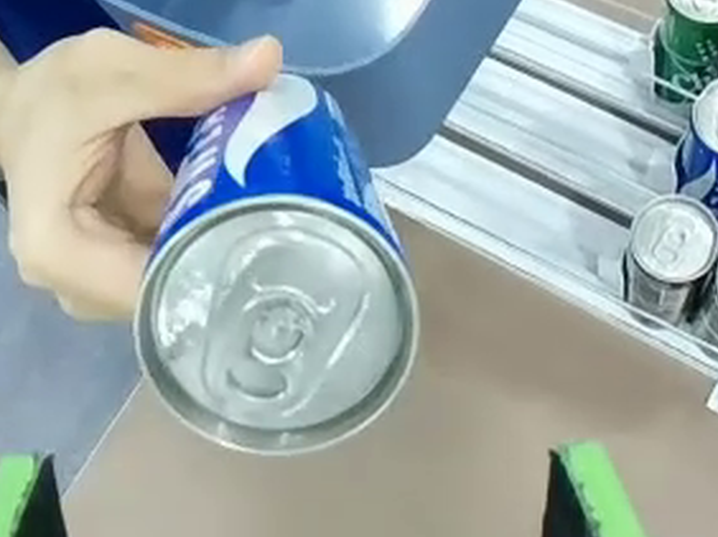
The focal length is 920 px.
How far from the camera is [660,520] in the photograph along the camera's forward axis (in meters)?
0.58

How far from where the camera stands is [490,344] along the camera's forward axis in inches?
25.04

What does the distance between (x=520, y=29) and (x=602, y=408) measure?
30.0 cm

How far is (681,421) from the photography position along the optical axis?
1.943 feet

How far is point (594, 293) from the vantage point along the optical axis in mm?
622

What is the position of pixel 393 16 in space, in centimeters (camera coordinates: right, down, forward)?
(1.9, -13.3, 47.3)

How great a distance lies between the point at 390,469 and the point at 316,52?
0.30m

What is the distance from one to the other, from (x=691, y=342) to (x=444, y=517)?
20.2cm

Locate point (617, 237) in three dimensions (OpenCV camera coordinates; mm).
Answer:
(183, -20, 633)

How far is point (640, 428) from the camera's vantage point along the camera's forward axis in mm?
597

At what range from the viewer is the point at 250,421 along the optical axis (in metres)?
0.21

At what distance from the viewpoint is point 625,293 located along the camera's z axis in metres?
0.58

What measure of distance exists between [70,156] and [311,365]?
0.383 feet

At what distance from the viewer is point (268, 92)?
270 mm

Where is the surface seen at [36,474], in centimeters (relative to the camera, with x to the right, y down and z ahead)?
(-4.6, 3.1, 12.6)

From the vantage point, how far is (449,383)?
0.63m

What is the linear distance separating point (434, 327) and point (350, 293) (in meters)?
0.45

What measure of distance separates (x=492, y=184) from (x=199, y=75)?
421 mm
